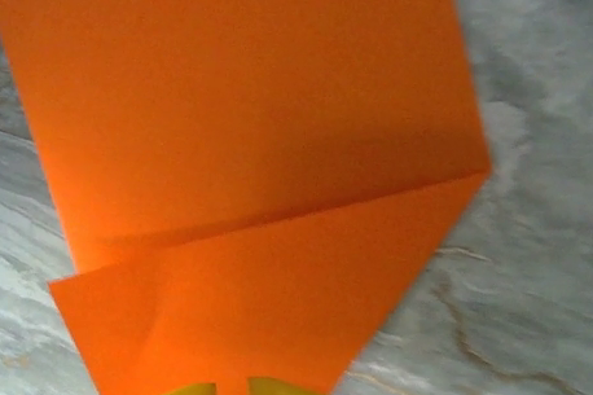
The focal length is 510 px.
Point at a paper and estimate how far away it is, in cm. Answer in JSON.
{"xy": [241, 73], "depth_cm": 10.8}
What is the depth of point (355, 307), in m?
0.109
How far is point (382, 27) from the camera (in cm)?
9.7
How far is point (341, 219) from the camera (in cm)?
10.4
